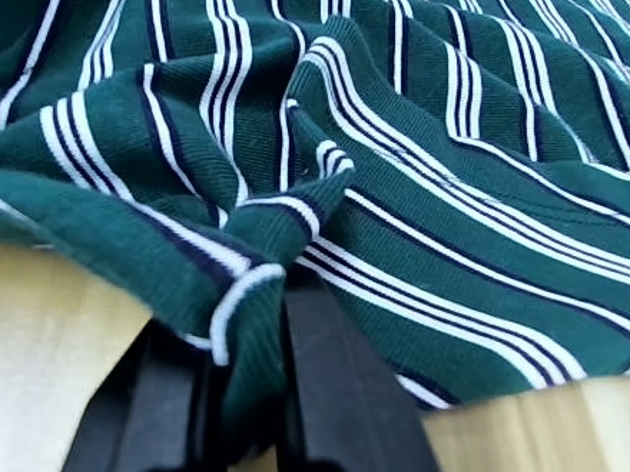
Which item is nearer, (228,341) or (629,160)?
(228,341)

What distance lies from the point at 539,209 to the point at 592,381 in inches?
1.80

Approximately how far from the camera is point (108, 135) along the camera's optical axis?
0.301 ft

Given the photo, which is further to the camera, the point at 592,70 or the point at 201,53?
the point at 592,70

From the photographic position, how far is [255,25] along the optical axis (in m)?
0.13

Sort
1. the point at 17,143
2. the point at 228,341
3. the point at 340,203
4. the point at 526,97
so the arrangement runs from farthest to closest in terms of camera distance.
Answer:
the point at 526,97 > the point at 340,203 > the point at 17,143 > the point at 228,341

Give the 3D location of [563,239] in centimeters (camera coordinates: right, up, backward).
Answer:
(6.7, -0.1, -12.8)

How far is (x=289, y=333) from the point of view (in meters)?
0.07

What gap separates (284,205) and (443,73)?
0.278 feet

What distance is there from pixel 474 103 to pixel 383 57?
0.107ft

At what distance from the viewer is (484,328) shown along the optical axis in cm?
10.9

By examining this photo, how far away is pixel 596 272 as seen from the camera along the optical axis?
12.5cm

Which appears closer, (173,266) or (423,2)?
(173,266)

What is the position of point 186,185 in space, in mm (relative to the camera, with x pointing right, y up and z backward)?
(-30, 12, -98)

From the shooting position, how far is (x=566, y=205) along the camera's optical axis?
0.14m

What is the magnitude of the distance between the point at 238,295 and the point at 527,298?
0.270 ft

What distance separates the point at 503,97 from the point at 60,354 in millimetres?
149

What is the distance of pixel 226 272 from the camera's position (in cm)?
6.7

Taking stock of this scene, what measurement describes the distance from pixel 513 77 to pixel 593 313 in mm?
86

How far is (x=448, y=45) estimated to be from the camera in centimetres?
15.9

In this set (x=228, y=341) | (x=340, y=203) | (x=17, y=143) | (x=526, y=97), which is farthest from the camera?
(x=526, y=97)

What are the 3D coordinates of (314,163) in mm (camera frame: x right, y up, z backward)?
(0, 19, -112)

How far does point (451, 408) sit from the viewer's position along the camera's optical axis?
0.10 meters
